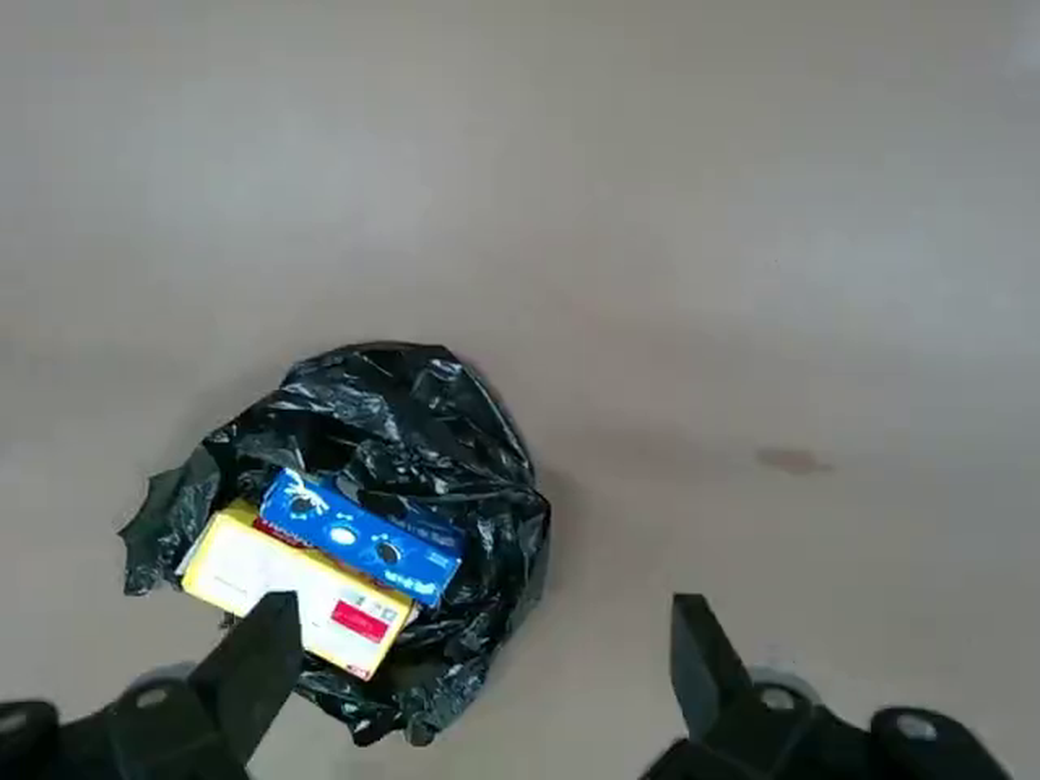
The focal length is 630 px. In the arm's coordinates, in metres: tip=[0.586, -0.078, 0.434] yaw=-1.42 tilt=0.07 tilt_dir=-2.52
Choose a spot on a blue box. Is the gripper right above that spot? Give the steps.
Blue box: pixel (413, 551)
Where the gripper would land: (505, 363)
Offset right in the image ≈ -0.084 m
Offset up in the image ≈ -0.160 m
Image right, in the arm's axes = (cos(yaw), sin(yaw)) = (cos(-1.42), sin(-1.42)) = (0.150, -0.989)
Image up, in the arm's axes = (-sin(yaw), cos(yaw)) = (0.989, 0.150)
Move = offset right * image right + offset up * image up = -0.084 * (0.150, -0.989) + (-0.160) * (0.989, 0.150) = (-0.171, 0.059) m
New position = tip + move = (0.586, -0.078) + (-0.171, 0.059) = (0.415, -0.019) m
Distance to move = sqrt((-0.171)^2 + 0.059^2) = 0.181 m
Lined up (within 0.02 m)? 0.181 >= 0.02, so no
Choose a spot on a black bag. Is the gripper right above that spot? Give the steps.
Black bag: pixel (398, 418)
Where the gripper would land: (505, 363)
Offset right in the image ≈ -0.083 m
Offset up in the image ≈ -0.029 m
Image right, in the arm's axes = (cos(yaw), sin(yaw)) = (cos(-1.42), sin(-1.42)) = (0.150, -0.989)
Image up, in the arm's axes = (-sin(yaw), cos(yaw)) = (0.989, 0.150)
Move = offset right * image right + offset up * image up = -0.083 * (0.150, -0.989) + (-0.029) * (0.989, 0.150) = (-0.041, 0.078) m
New position = tip + move = (0.586, -0.078) + (-0.041, 0.078) = (0.545, 0.000) m
Distance to move = sqrt((-0.041)^2 + 0.078^2) = 0.088 m
Lined up (within 0.02 m)? 0.088 >= 0.02, so no
